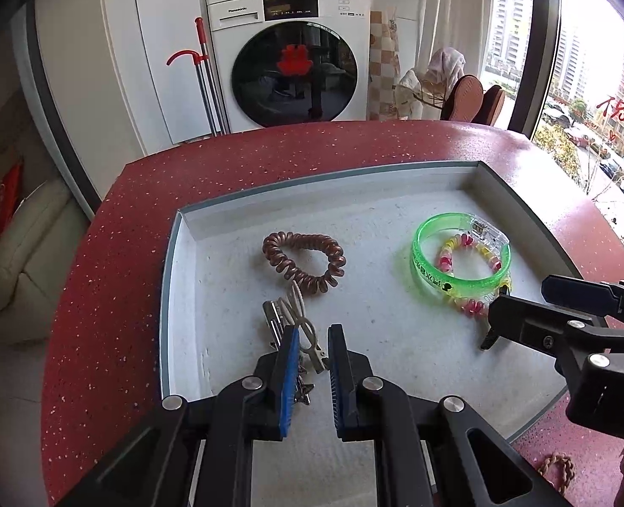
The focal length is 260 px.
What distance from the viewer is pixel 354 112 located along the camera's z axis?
1.049m

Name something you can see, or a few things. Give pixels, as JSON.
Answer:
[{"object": "brown coil hair tie", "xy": [303, 264]}]

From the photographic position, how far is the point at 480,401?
4.45 inches

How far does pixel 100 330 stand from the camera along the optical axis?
15.8 centimetres

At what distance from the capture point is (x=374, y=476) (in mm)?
95

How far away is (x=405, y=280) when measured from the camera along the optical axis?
17.0cm

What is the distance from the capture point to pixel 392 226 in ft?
0.670

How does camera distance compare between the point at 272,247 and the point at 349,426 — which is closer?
the point at 349,426

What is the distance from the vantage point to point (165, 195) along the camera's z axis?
0.262 metres

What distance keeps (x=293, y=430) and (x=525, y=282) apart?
0.204 metres

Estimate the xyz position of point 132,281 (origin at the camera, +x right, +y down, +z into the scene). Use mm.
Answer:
(-156, 22, 188)

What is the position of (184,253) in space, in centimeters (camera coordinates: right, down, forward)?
(-9.4, -0.1, 17.6)

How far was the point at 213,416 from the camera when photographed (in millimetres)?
60

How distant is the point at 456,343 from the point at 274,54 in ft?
3.423

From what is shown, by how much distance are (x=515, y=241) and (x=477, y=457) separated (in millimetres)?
213

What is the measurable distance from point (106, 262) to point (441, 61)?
1.034 meters

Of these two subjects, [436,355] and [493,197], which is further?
[493,197]

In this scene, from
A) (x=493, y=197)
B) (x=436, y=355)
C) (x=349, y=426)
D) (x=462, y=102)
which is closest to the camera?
(x=349, y=426)
